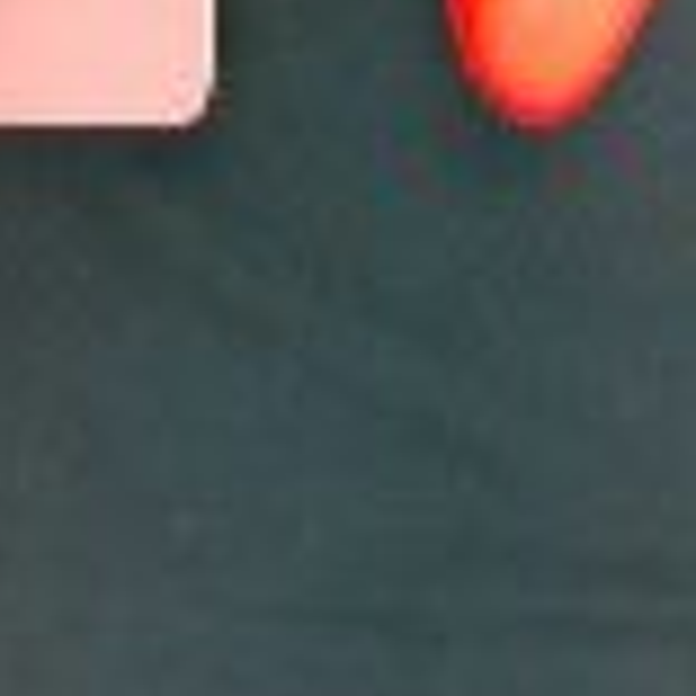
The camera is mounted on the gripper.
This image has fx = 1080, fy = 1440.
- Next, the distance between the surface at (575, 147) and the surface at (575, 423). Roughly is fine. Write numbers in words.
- three inches
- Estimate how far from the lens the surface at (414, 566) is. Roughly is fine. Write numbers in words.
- fifteen inches
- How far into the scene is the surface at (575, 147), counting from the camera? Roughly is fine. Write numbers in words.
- thirteen inches
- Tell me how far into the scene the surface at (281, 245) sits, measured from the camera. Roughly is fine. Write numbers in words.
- thirteen inches
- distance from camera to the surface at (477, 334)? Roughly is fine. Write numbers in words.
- fourteen inches
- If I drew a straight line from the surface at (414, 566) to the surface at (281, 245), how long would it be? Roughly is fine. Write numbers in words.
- four inches
